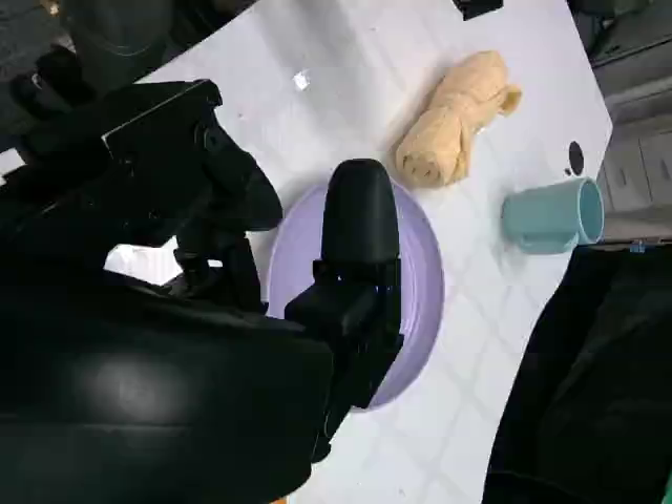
In the depth comparison of point x=586, y=208 and point x=436, y=322, the closer one is point x=436, y=322.
The distance between the lens and point x=470, y=126 is 413mm.
From the lens, point x=410, y=207 is about 407mm away.
Point x=407, y=326 has a depth from the camera of 407mm.
The distance between the lens and point x=410, y=279 is 413mm.
